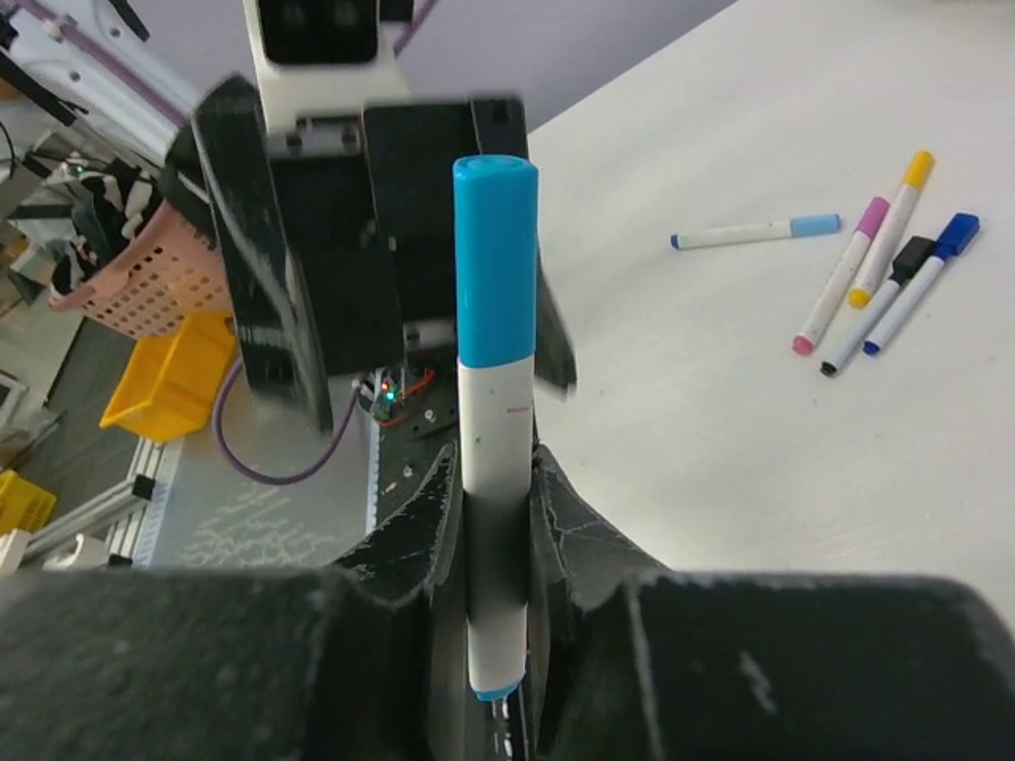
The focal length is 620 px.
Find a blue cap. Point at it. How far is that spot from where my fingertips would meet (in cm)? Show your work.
Where the fingertips would meet: pixel (499, 452), depth ≈ 14.9 cm
Blue cap: pixel (963, 225), depth ≈ 36.8 cm
Ahead = object depth - fingertip depth = 36.8 - 14.9 = 21.9 cm
Right of the fingertips ≈ 27.6 cm
Down from the fingertips ≈ -11.1 cm
Distance = √(ahead² + right² + down²) = √(21.9² + 27.6² + (-11.1)²) = 36.9 cm
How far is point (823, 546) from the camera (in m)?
0.33
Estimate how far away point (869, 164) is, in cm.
43.8
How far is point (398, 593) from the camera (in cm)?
6.4
